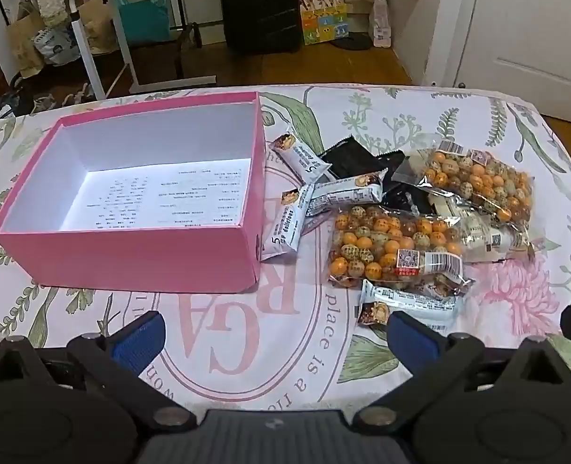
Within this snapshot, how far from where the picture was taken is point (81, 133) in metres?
0.42

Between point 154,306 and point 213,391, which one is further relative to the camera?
point 154,306

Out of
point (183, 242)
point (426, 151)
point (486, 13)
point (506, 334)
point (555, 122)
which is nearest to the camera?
point (183, 242)

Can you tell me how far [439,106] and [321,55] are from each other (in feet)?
3.95

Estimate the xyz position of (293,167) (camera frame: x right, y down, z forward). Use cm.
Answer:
(1.1, -8.4, 44.9)

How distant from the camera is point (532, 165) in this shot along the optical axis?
456mm

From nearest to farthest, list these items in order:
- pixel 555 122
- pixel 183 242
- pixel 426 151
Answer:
pixel 183 242, pixel 426 151, pixel 555 122

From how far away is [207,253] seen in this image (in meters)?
0.30

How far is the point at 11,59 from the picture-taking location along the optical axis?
1.27 metres

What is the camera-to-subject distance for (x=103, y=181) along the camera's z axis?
0.47 meters

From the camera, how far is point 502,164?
0.36m

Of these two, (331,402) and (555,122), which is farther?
(555,122)

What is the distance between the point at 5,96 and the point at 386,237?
4.519 ft

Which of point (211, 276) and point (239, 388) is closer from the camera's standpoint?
point (239, 388)

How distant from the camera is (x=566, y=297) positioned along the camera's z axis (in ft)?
1.06

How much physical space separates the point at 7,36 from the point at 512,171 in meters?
2.12

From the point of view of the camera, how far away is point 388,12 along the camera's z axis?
4.923 feet

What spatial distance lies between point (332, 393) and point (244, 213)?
0.18m

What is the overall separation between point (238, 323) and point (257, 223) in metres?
0.10

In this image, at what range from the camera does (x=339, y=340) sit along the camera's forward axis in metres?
0.32

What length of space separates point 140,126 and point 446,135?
45.1 centimetres

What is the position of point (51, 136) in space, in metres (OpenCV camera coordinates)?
(-0.316, -0.130, 0.386)

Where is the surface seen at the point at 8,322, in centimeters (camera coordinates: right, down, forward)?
(-34.6, 11.4, 32.8)
